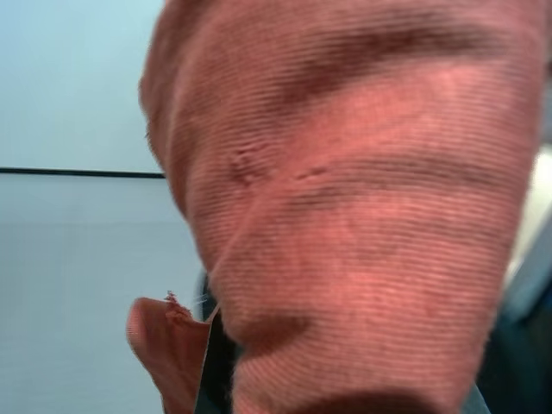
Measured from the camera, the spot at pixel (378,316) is 0.057 m away.
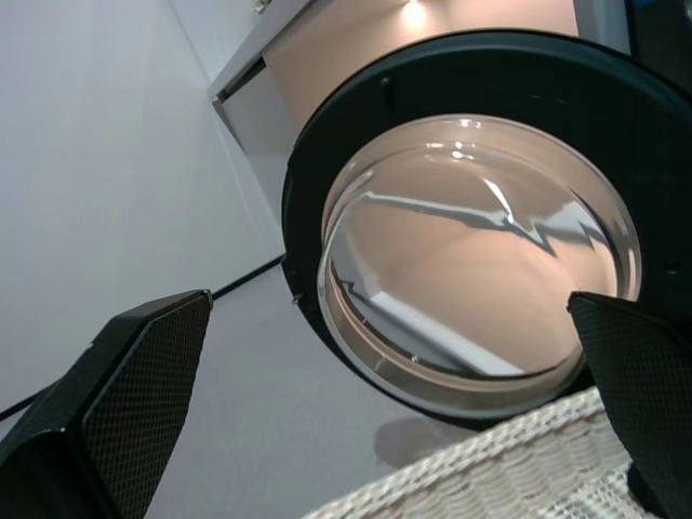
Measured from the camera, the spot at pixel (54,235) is 1.454 m away.
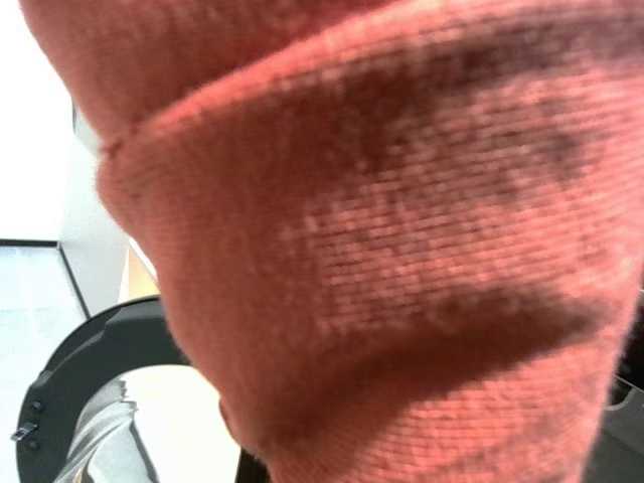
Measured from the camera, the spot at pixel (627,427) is 0.281 m away.
